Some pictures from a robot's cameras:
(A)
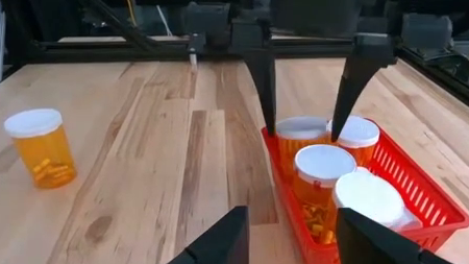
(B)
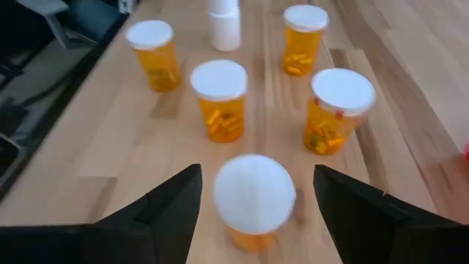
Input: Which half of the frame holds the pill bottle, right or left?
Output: right
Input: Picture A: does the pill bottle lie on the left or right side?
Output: left
